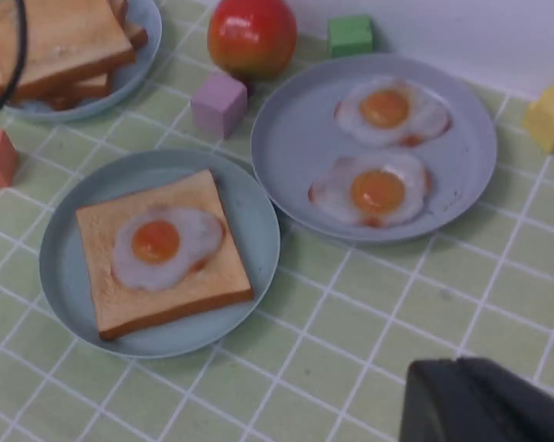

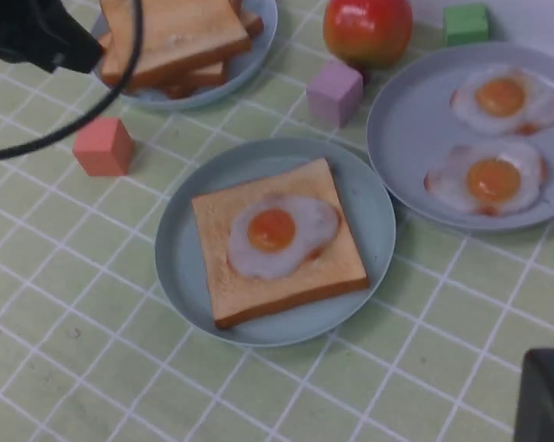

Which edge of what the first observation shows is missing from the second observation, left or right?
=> right
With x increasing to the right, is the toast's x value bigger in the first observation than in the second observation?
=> no
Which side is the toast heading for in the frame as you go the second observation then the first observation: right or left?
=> left
